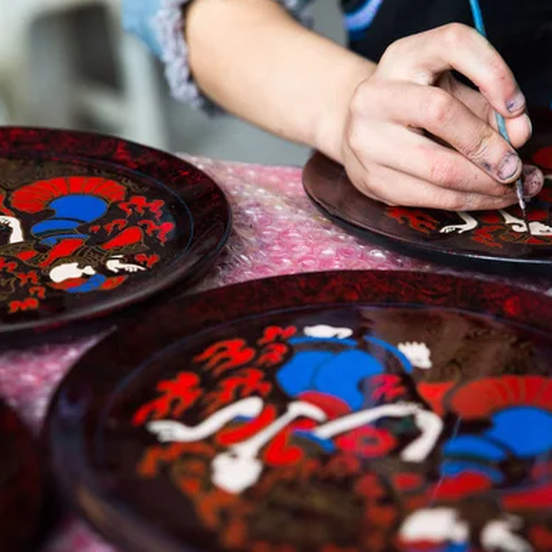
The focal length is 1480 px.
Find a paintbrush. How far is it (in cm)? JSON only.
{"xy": [519, 178], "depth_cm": 85.4}
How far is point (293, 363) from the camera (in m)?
0.72
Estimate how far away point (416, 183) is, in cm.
86.3
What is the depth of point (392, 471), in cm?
65.1
